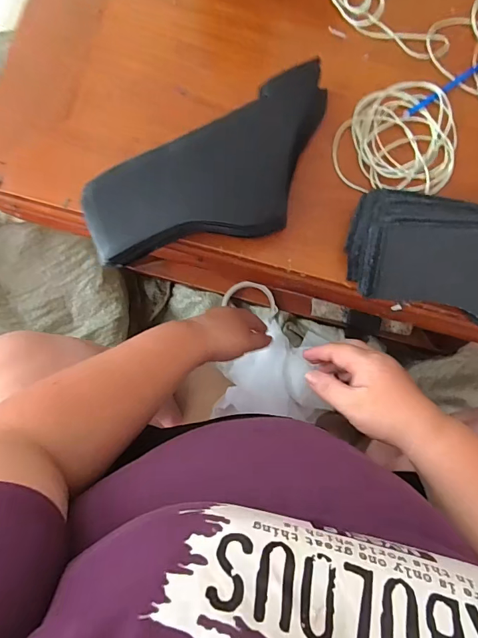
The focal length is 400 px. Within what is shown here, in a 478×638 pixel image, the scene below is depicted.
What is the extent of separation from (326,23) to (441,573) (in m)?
0.454

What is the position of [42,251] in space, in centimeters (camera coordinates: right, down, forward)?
(-31.1, -10.9, 67.9)

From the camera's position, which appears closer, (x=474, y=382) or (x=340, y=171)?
(x=340, y=171)

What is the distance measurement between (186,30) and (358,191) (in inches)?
9.01

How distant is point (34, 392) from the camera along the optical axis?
1.015 ft

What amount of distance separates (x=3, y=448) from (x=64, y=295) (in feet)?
1.506

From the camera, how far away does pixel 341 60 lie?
377mm

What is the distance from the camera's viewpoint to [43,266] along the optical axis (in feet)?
2.236

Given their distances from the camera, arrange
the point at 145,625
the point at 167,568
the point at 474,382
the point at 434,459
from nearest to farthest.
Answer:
the point at 145,625 < the point at 167,568 < the point at 434,459 < the point at 474,382

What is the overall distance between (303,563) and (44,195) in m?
0.370

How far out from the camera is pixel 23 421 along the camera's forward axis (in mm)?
287

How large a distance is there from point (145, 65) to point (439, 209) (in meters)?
0.303

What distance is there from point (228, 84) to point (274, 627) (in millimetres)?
417

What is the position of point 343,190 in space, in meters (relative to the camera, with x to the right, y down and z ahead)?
(0.097, -0.118, 0.364)

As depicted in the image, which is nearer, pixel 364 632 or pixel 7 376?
pixel 364 632

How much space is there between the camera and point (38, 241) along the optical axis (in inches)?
26.60

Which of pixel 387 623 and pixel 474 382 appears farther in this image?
pixel 474 382

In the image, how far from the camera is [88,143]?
38.7cm

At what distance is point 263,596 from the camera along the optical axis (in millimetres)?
175

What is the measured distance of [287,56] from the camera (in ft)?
1.261

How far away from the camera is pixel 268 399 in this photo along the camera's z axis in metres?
0.611

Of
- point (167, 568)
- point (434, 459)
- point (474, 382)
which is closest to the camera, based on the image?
point (167, 568)

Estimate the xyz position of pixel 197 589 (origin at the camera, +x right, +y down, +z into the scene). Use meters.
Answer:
(-0.017, 0.113, 0.173)
